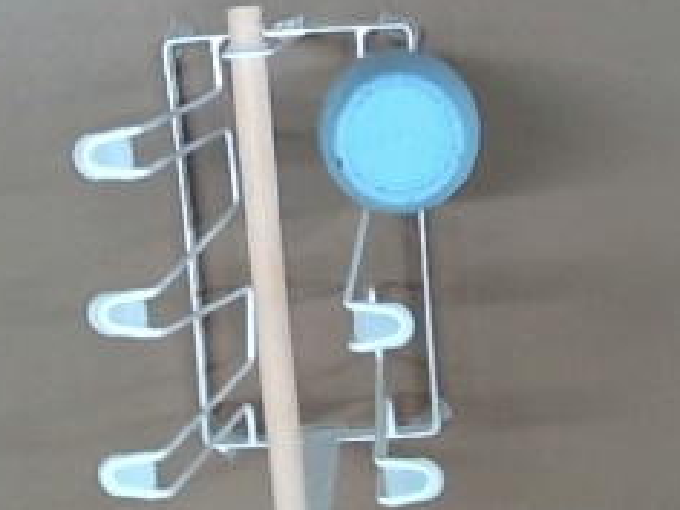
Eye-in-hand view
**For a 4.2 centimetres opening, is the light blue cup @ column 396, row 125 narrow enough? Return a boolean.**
False

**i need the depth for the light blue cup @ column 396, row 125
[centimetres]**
Its depth is about 44.1 centimetres.

